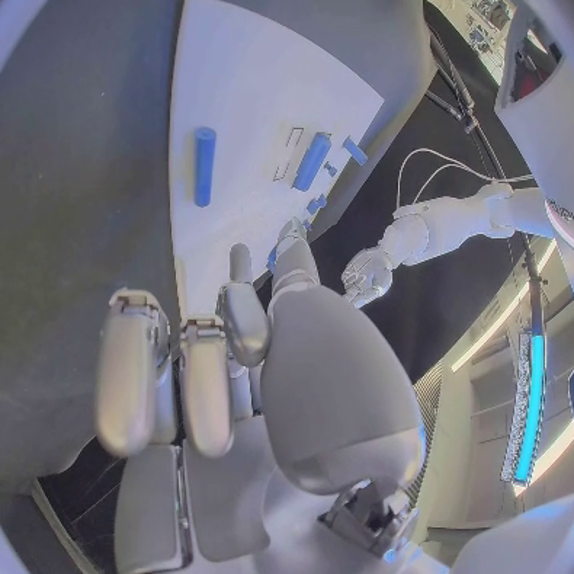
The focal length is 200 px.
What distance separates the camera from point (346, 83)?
17.8 cm

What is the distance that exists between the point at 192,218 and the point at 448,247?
0.501m

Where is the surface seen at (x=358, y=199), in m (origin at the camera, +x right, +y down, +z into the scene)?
(0.314, -0.310, 0.806)

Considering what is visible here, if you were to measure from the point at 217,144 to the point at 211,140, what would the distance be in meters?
0.026

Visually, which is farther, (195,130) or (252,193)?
(252,193)

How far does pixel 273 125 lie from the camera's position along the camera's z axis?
0.515 ft

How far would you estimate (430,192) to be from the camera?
61.5 centimetres

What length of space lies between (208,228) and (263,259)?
0.222 metres

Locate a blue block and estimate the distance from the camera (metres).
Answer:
(313,160), 0.206 metres

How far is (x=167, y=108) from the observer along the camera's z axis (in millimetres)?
83

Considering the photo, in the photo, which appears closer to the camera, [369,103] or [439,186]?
[369,103]

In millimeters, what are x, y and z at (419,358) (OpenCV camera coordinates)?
(865, 364, 1079)

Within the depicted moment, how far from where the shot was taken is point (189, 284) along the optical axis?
23.3 cm

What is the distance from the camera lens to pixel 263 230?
304 mm

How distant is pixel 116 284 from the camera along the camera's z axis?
0.131 metres

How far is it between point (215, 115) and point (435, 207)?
46.6cm

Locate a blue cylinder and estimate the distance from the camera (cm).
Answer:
(204, 166), 11.7 cm

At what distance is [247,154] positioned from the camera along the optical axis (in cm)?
16.1
